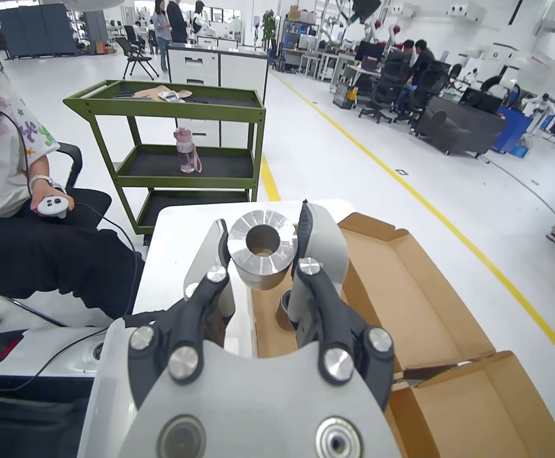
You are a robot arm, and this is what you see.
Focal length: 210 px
(1) Distance of the spot at [382, 95] from the lens? Measure in meters. Leave out the unit.
Solution: 3.2
(2) What distance separates the cardboard box at [389, 294] from the camera? Measure in meters. Leave out the unit.
Solution: 0.4
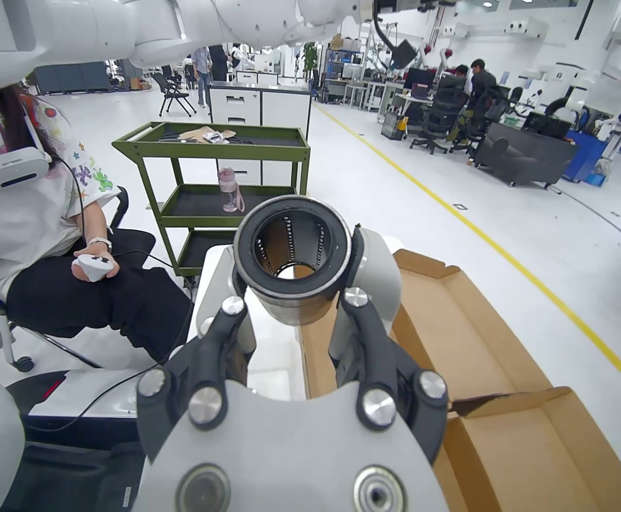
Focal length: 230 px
(3) Distance of the spot at [403, 104] from the lens? Measure in meters. Leave out the unit.
Solution: 3.6
(4) What distance separates the spot at [495, 210] from the camera? Measure in meters. Leave out the unit.
Solution: 2.0
